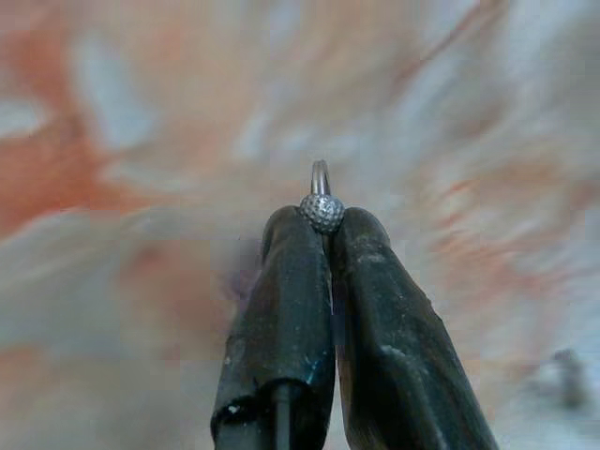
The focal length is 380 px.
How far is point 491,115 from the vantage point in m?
0.220

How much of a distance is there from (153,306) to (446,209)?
0.180m

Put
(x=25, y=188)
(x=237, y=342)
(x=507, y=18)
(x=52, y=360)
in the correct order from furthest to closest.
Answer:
(x=507, y=18) > (x=52, y=360) > (x=25, y=188) > (x=237, y=342)

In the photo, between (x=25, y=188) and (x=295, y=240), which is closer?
(x=295, y=240)

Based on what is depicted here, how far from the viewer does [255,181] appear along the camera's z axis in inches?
6.08

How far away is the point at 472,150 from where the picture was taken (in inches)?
8.85

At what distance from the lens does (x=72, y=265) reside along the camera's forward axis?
0.132 meters

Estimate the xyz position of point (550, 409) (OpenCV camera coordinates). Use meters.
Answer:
(0.533, 0.399, 0.792)

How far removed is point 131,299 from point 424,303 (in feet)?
0.403

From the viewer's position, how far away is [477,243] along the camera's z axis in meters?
0.280

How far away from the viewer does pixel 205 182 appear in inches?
5.66

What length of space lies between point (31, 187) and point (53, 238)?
0.74 inches

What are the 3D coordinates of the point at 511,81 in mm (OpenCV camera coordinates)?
(122, -80, 214)

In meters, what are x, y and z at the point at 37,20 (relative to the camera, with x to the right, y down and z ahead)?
(-0.069, -0.053, 0.100)

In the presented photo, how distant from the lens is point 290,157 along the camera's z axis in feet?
0.520

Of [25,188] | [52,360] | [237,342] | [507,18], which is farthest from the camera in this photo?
[507,18]

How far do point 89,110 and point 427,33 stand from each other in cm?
14.2

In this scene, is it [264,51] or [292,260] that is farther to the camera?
[264,51]

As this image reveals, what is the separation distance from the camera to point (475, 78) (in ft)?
0.647

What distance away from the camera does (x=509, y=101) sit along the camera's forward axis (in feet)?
0.729

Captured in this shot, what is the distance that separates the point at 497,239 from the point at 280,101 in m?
0.231

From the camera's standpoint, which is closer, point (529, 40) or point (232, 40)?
point (232, 40)

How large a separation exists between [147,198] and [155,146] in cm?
1.9
